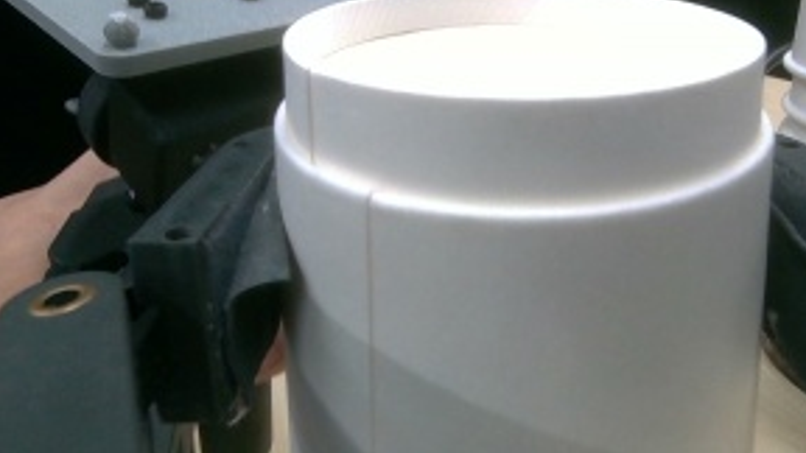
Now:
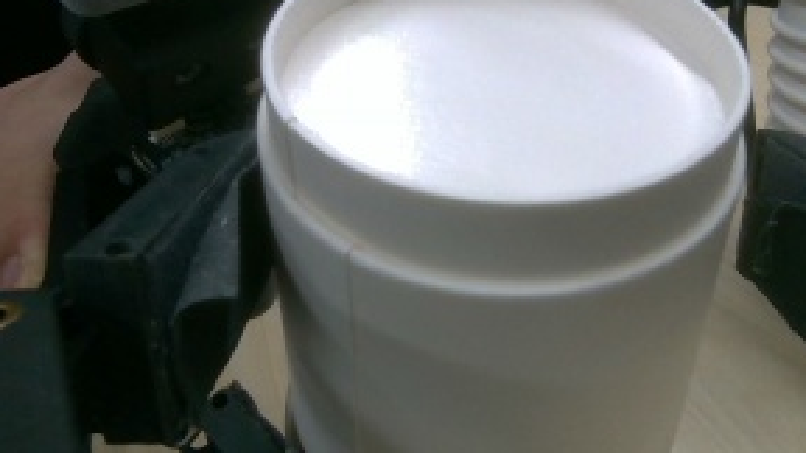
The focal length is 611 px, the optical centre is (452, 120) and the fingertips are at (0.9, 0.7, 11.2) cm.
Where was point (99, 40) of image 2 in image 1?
[119, 114]
